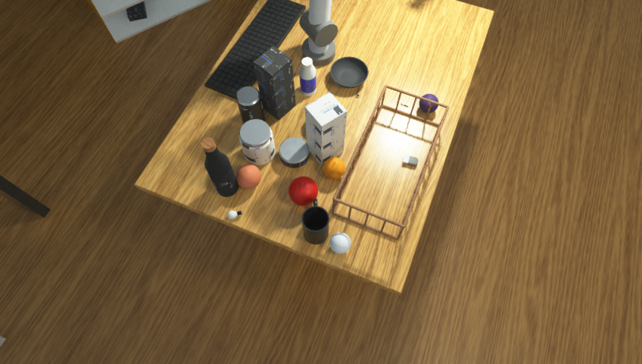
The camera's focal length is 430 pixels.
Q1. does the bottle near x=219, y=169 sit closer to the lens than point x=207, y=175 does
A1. yes

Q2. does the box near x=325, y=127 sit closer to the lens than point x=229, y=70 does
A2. yes

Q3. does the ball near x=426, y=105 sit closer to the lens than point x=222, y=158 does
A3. no

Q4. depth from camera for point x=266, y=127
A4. approx. 113.9 centimetres

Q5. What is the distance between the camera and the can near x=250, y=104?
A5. approx. 115.7 centimetres

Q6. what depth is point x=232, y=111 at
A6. approx. 129.3 centimetres

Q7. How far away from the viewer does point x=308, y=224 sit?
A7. approx. 113.0 centimetres

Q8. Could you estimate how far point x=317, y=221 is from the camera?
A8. approx. 113.4 centimetres

